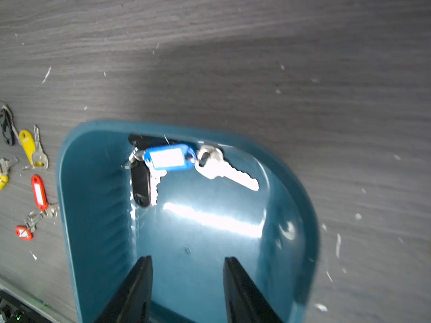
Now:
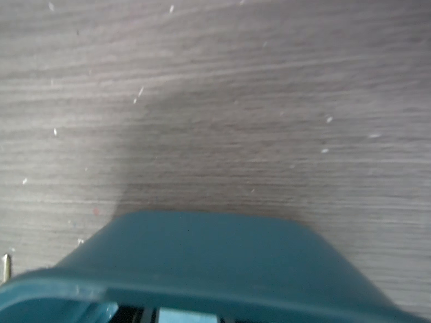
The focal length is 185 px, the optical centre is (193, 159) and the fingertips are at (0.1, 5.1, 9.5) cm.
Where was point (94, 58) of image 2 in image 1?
[130, 22]
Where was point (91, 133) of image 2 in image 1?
[125, 75]
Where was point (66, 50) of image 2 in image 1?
[114, 17]
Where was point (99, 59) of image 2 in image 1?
[133, 23]
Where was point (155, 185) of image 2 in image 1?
[162, 114]
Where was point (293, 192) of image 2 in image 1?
[254, 123]
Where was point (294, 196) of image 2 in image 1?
[254, 126]
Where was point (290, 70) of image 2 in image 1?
[256, 29]
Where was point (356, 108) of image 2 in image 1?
[302, 58]
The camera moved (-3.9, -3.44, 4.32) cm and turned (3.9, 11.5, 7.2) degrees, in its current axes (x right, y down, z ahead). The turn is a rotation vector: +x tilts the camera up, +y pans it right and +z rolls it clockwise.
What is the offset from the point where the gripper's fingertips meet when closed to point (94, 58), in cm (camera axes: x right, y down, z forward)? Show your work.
Match in image 1: (130, 22)
Lens distortion: small, but non-square pixels can throw off triangulation
Depth ≈ 10.0 cm
Right of the camera ≈ -5.3 cm
Down from the camera ≈ -5.1 cm
Offset = (right, down, depth) − fingertips = (-5.3, -5.1, 10.0) − (0.1, 5.1, 9.5) = (-5.4, -10.2, 0.5) cm
Between the fingers? no
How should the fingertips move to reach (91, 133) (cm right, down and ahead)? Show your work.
Match in image 1: (125, 75)
Lens distortion: small, but non-square pixels can throw off triangulation
Depth ≈ 11.0 cm
Right of the camera = (x − centre x) × depth ÷ focal length = (91 − 193) × 11.0 ÷ 185 = -6.1 cm
Down from the camera = (y − centre y) × depth ÷ focal length = (133 − 159) × 11.0 ÷ 185 = -1.5 cm
Offset = (right, down, depth) − fingertips = (-6.1, -1.5, 11.0) − (0.1, 5.1, 9.5) = (-6.2, -6.6, 1.5) cm
Between the fingers? no
